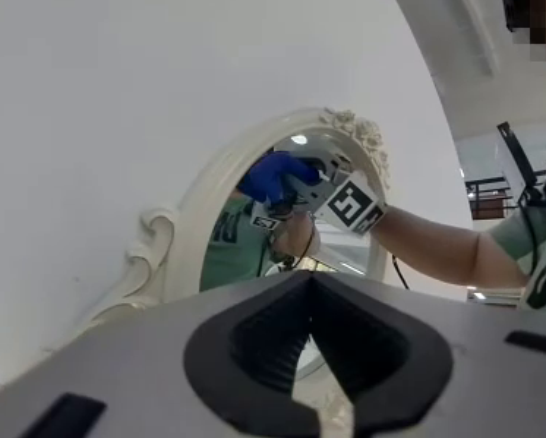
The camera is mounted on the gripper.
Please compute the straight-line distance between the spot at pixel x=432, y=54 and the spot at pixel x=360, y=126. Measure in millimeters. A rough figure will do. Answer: 5206 mm
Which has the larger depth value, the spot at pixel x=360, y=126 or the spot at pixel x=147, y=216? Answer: The spot at pixel x=360, y=126
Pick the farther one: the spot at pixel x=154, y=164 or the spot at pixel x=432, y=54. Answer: The spot at pixel x=432, y=54
